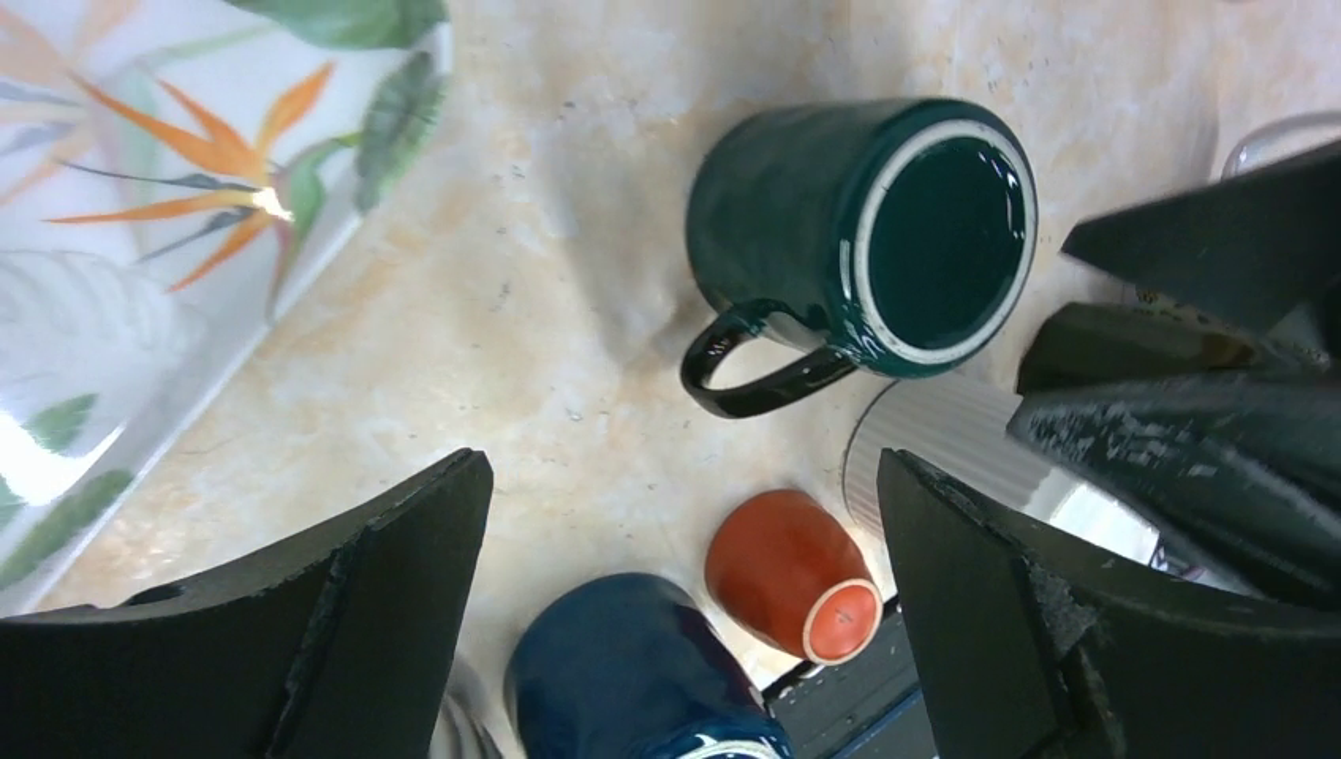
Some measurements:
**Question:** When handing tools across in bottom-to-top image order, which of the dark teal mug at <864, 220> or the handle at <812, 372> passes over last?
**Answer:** the dark teal mug

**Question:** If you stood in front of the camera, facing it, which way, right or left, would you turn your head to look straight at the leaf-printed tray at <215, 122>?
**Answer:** right

